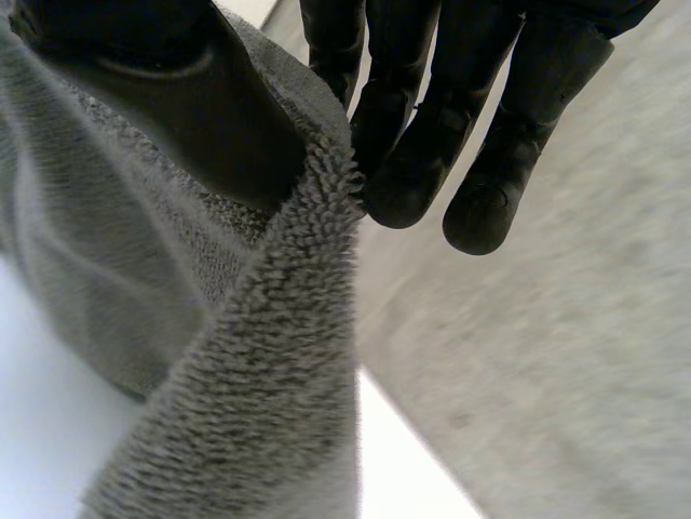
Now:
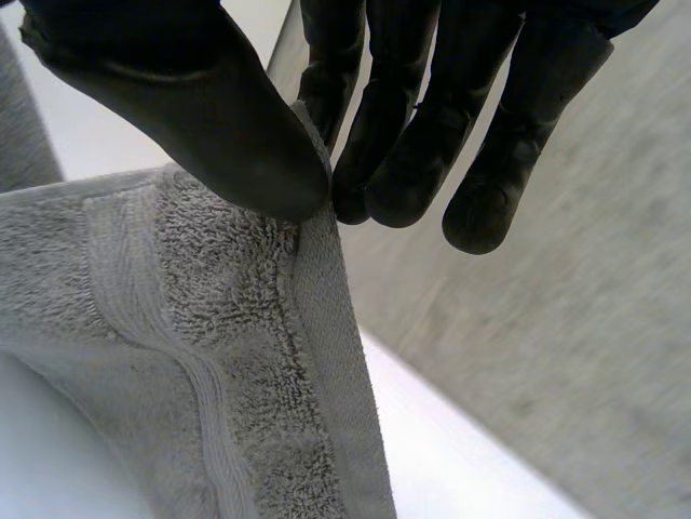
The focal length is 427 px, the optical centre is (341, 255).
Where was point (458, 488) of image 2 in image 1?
[379, 490]
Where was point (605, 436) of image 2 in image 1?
[532, 462]
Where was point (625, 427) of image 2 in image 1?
[554, 457]
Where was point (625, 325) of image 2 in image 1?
[578, 359]
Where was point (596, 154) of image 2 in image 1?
[590, 181]
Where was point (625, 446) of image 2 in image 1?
[549, 475]
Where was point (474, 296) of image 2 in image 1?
[436, 299]
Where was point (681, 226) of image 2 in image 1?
[655, 272]
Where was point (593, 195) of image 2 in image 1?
[577, 222]
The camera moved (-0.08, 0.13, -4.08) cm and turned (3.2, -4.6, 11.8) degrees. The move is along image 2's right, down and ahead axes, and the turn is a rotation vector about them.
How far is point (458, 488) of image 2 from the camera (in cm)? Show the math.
In image 1: (379, 490)
Lens distortion: small
Without the rotation = (379, 490) rotated by (-3.2, 4.6, -11.8) degrees = (468, 509)
Parallax in y = 509 − 488 = 21 px
Pixels from centre = 509 − 255 = 254 px
Depth = (focal length × move down − pixels from centre × move ahead) ÷ parallax = (427 × 0.13 − 254 × (-4.08)) ÷ 21 = (55.51 − (-1036.32)) ÷ 21 = 1091.83 ÷ 21 = 52.0 cm
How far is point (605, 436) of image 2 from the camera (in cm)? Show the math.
In image 1: (532, 462)
Lens distortion: small
Without the rotation = (532, 462) rotated by (-3.2, 4.6, -11.8) degrees = (625, 451)
Parallax in x = 625 − 605 = 20 px
Pixels from centre = 625 − 341 = 284 px
Depth = (focal length × move right − pixels from centre × move ahead) ÷ parallax = (427 × (-0.08) − 284 × (-4.08)) ÷ 20 = (-34.16 − (-1158.72)) ÷ 20 = 1124.56 ÷ 20 = 56.2 cm
